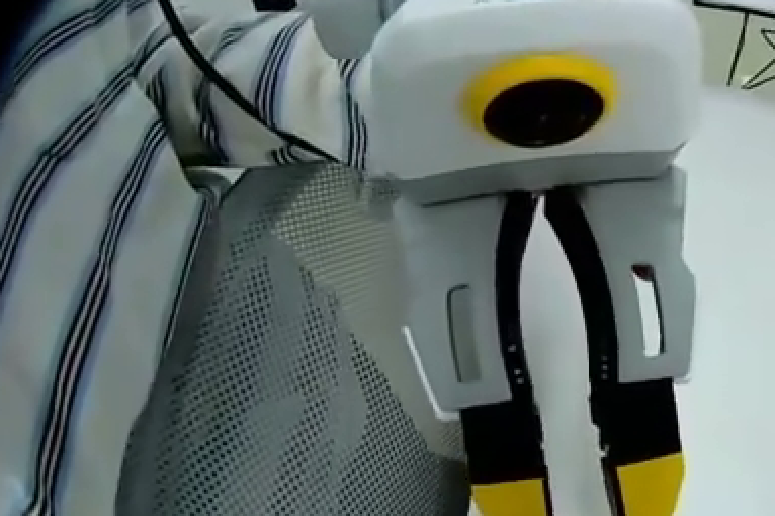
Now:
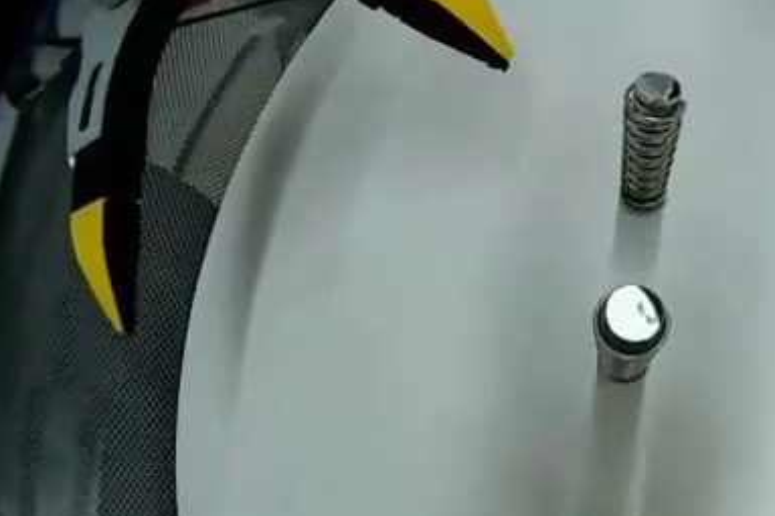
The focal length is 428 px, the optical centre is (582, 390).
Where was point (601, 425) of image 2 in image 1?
out of view
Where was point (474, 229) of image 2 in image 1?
[761, 491]
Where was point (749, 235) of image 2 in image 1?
out of view
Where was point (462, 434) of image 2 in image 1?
out of view
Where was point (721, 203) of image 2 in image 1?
out of view
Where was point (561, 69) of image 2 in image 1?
out of view
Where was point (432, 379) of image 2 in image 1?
out of view
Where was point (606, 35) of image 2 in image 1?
out of view
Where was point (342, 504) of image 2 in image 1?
out of view
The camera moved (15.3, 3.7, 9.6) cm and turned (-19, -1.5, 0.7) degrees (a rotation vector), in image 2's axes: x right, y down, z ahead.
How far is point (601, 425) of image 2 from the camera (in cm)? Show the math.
In image 1: out of view, so can't triangulate
Estimated depth ≈ 13.6 cm
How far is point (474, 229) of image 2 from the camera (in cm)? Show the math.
In image 1: (761, 491)
Lens distortion: too large to triangulate
Estimated depth ≈ 14.4 cm
